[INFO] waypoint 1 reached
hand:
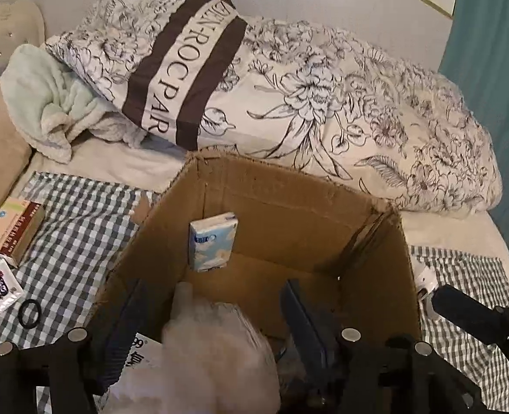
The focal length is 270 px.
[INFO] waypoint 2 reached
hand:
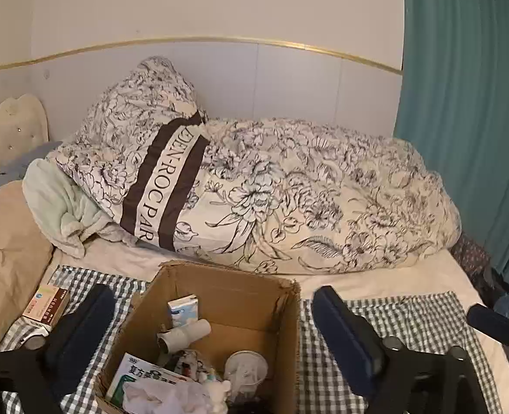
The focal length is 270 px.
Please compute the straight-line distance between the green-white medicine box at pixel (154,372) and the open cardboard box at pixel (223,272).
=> 20.1 centimetres
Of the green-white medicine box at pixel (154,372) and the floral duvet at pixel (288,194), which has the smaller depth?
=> The green-white medicine box
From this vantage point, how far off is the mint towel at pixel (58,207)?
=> 55.3 centimetres
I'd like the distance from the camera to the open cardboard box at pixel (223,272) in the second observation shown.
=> 42.2 centimetres
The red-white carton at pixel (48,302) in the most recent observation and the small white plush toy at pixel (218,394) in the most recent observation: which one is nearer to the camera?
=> The small white plush toy
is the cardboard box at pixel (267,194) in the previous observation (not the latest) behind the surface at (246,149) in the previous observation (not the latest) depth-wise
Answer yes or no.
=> No
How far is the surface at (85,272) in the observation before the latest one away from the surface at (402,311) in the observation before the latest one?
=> 35.5 centimetres
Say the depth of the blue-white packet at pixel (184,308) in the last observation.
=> 43.2 centimetres
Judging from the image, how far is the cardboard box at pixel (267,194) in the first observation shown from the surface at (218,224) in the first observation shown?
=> 6.3 centimetres
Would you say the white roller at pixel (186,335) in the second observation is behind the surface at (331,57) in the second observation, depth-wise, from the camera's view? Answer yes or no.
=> No
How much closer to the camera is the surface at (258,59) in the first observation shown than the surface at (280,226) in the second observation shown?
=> 21.5 centimetres
